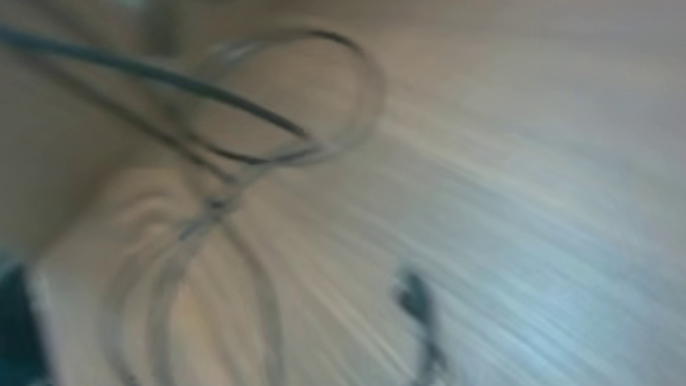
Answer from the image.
Input: Would the surface at (30, 310) be farther from the viewpoint than the surface at (181, 108)? Answer yes or no.
Output: Yes.
Input: From the camera, how far is the surface at (359, 198)? Round it. Tell me briefly.
Output: Roughly 56 cm.
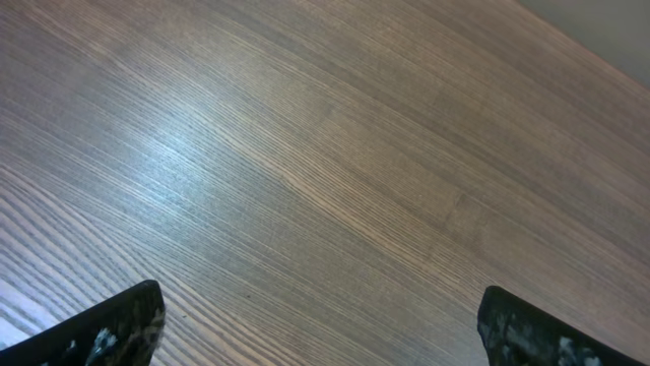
Input: Would the surface at (433, 33) be farther from the viewpoint than the surface at (302, 311)? Answer yes or no.
Output: Yes.
Input: From the camera, how far is the surface at (541, 241)? Round it. Tell me briefly.
Output: Roughly 35 cm.
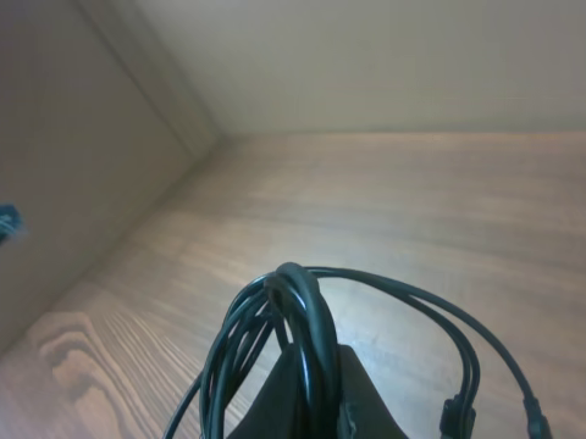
Input: Would the surface at (189, 209) be farther from the viewpoint than the surface at (122, 315)? Answer yes or no.
Output: Yes.
Input: From the camera, how far is the surface at (370, 216)? Round it. Tell me briefly.
Output: Roughly 59 cm.
